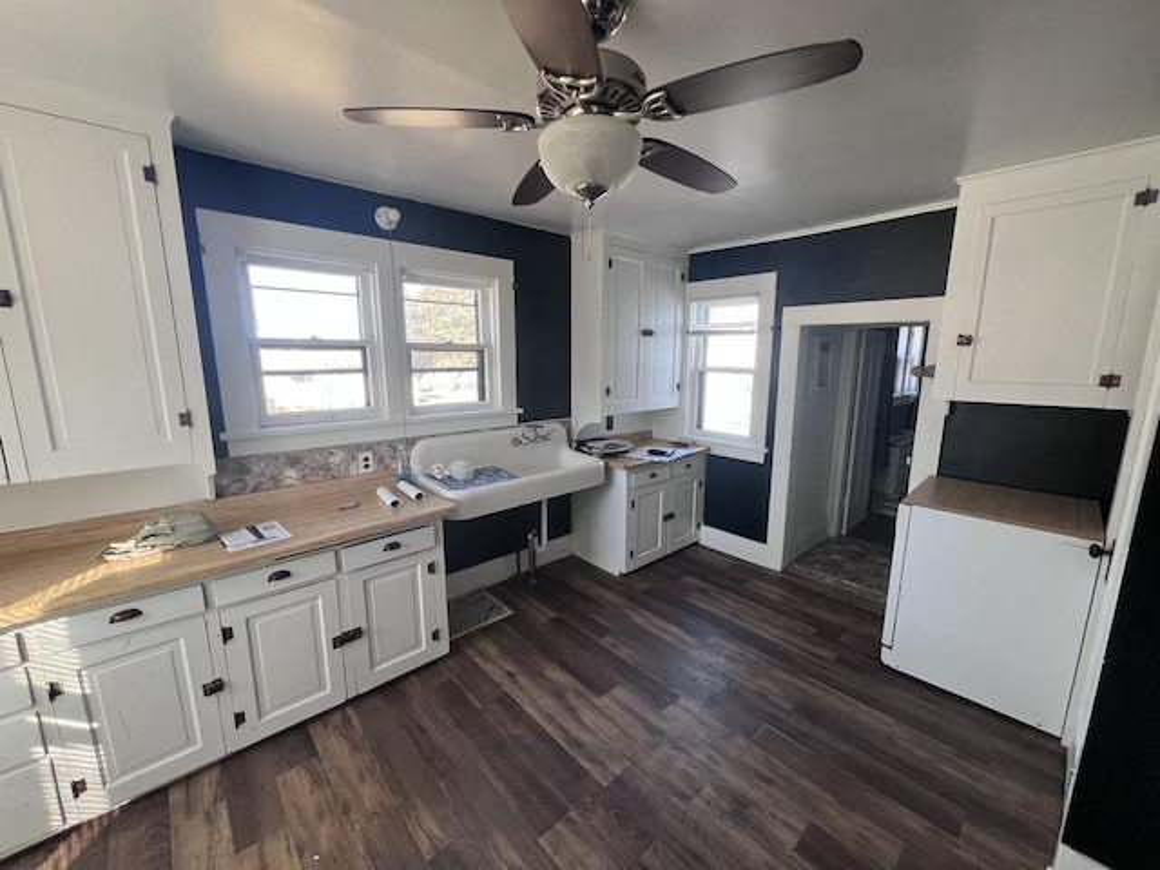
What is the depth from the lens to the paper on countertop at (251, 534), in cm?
188.1
